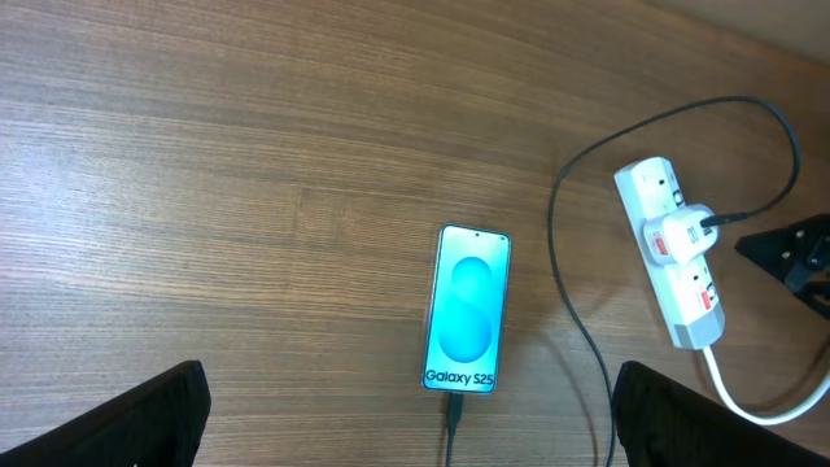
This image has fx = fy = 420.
- After turning this image 90 degrees to the right, is the white adapter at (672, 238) in the bottom or top half?
- bottom
- Which side edge of the image does the white adapter fail to be nearer to than the phone, right or left?
- left
